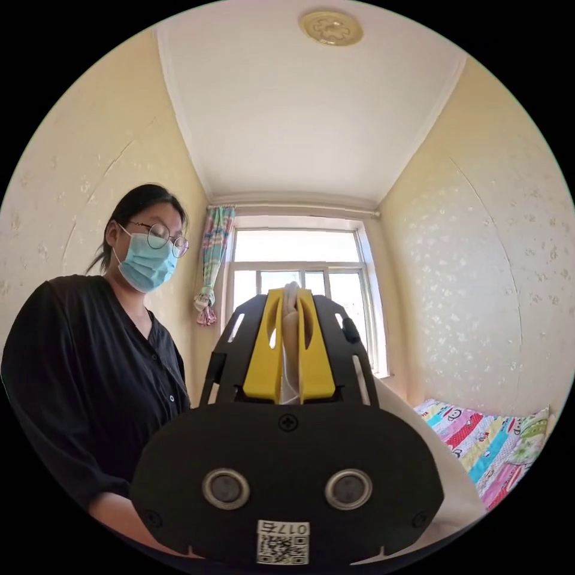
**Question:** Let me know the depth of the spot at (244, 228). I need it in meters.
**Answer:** 2.38 metres.

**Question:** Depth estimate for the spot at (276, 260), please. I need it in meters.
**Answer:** 2.26 metres.

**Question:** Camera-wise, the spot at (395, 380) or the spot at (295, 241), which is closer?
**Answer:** The spot at (395, 380).

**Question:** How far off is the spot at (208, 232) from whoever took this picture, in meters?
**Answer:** 2.01 metres.

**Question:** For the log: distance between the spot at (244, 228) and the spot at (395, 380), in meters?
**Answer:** 2.89 metres.

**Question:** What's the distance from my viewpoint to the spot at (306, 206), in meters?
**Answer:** 2.10 metres.

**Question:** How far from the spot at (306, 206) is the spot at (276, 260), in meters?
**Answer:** 0.87 metres.

